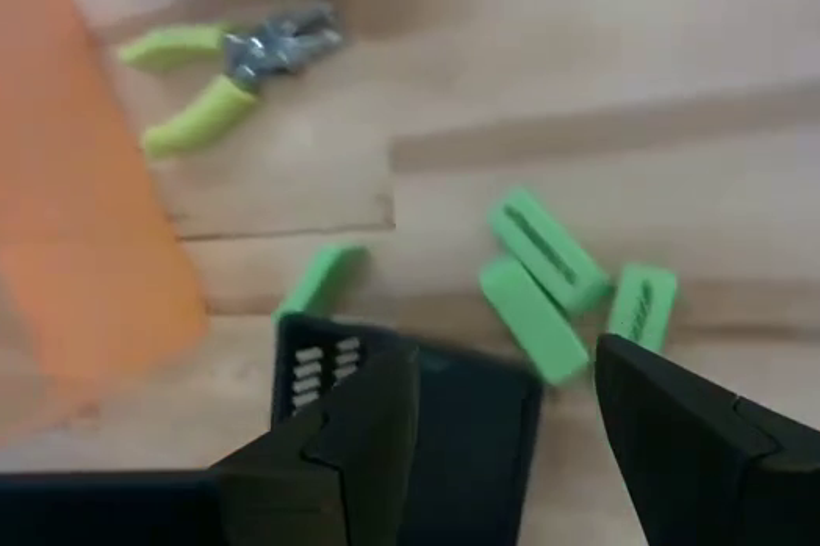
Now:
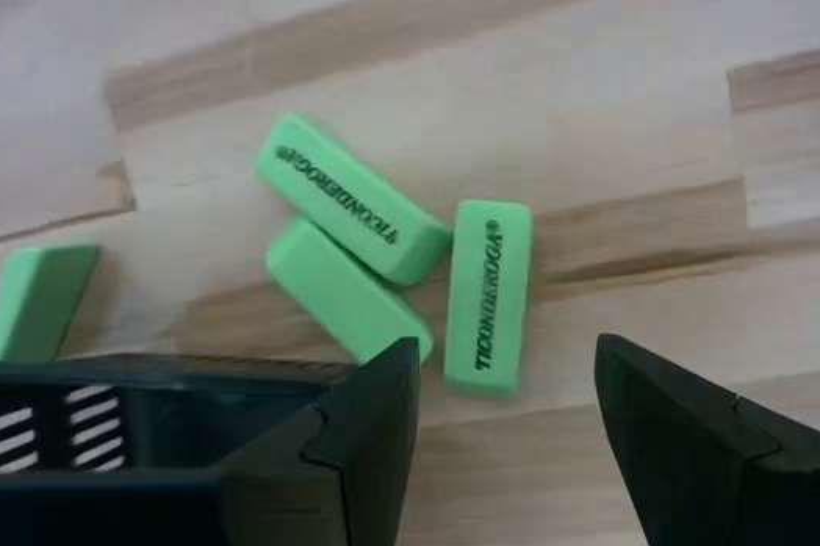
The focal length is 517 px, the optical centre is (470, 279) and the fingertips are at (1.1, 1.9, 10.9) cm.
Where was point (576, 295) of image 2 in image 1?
[700, 343]
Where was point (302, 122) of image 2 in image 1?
[525, 192]
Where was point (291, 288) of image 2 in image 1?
[494, 302]
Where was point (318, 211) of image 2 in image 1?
[524, 254]
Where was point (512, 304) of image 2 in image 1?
[652, 341]
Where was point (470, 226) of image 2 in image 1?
[630, 281]
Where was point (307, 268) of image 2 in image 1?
[508, 291]
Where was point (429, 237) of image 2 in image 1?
[600, 284]
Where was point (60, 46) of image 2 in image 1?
[364, 114]
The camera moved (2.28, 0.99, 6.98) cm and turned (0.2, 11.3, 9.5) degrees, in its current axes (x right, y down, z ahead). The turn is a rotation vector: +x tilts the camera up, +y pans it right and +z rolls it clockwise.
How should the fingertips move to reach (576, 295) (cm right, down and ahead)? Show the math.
Match in image 1: (700, 343)
Lens distortion: small, but the parallax is too slight for a reliable depth
Depth by eye ≈ 15.3 cm
Right of the camera = (x − centre x) × depth ÷ focal length = (576 − 470) × 15.3 ÷ 517 = 3.1 cm
Down from the camera = (y − centre y) × depth ÷ focal length = (295 − 279) × 15.3 ÷ 517 = 0.5 cm
From the fingertips = (right, down, depth) − fingertips = (3.1, 0.5, 15.3) − (1.1, 1.9, 10.9) = (2.0, -1.4, 4.4) cm
Between the fingers? no
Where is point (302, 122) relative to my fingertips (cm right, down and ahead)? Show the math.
Match in image 1: (525, 192)
Lens distortion: small
Corrected for the turn = (525, 192) rotated by (-0.2, -11.3, -9.5) degrees = (408, 194)
Shift in x = 408 − 302 = 106 px
Pixels from centre = 408 − 470 = -62 px
Depth = (focal length × move right − pixels from centre × move ahead) ÷ shift = (517 × 2.28 − (-62) × 6.98) ÷ 106 = (1178.76 − (-432.76)) ÷ 106 = 1611.52 ÷ 106 = 15.2 cm
Right of the camera = (x − centre x) × depth ÷ focal length = (302 − 470) × 15.2 ÷ 517 = -4.9 cm
Down from the camera = (y − centre y) × depth ÷ focal length = (122 − 279) × 15.2 ÷ 517 = -4.6 cm
From the fingertips = (right, down, depth) − fingertips = (-4.9, -4.6, 15.2) − (1.1, 1.9, 10.9) = (-6.0, -6.5, 4.3) cm
Between the fingers? no
